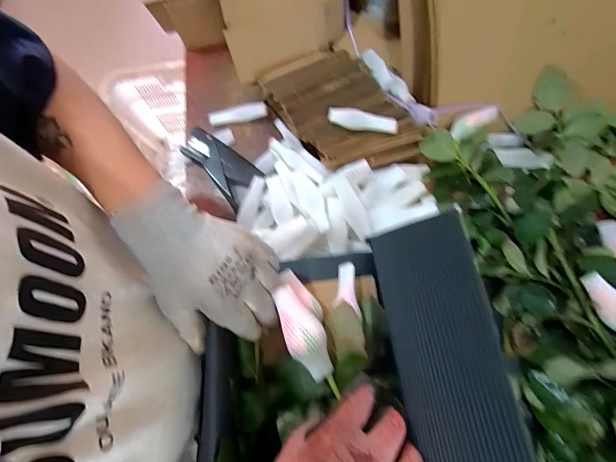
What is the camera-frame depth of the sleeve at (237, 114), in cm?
51.7
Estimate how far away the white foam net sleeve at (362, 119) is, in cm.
43.9
